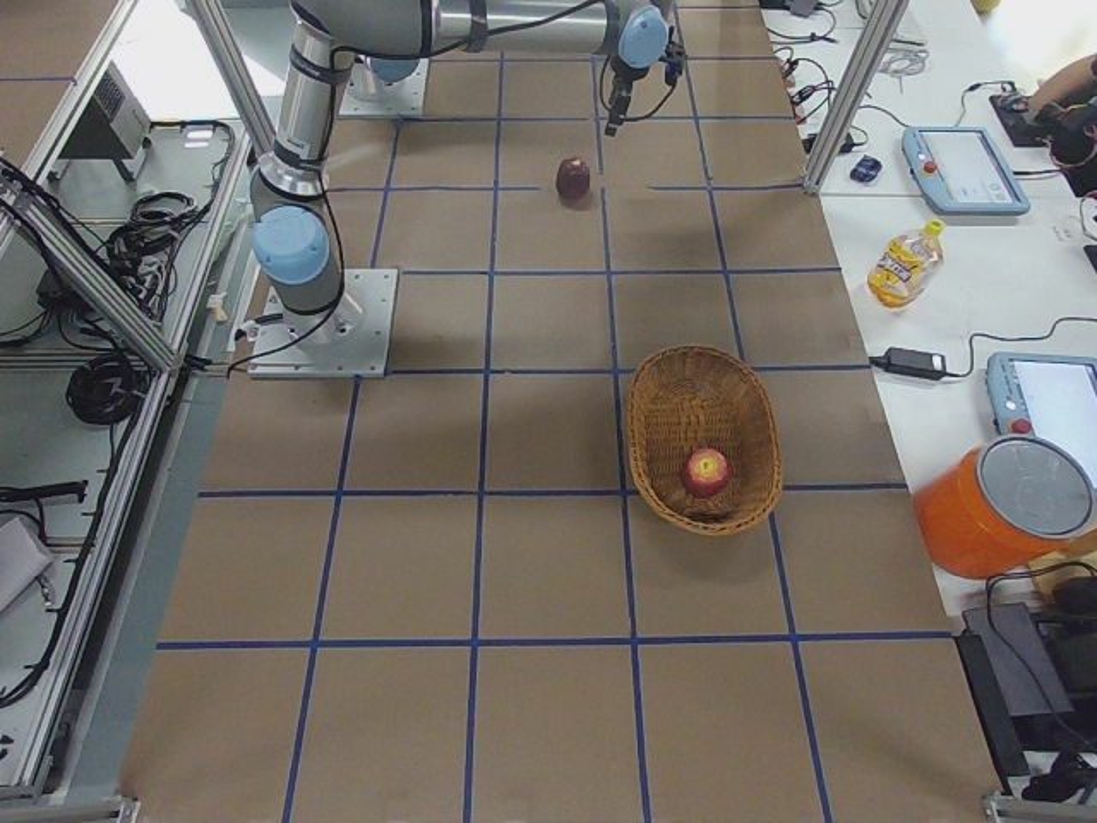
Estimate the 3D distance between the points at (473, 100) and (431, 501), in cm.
105.1
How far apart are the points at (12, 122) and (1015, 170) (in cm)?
240.6
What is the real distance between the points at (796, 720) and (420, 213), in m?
1.174
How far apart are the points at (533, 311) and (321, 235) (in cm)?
41.6
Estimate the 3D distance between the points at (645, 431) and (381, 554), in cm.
48.3
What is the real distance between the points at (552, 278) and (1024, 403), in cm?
92.7
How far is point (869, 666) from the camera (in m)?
0.926
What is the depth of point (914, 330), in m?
1.316
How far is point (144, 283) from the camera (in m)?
2.090
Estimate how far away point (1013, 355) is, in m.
1.239
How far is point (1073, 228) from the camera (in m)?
1.449
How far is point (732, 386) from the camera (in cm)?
111.7
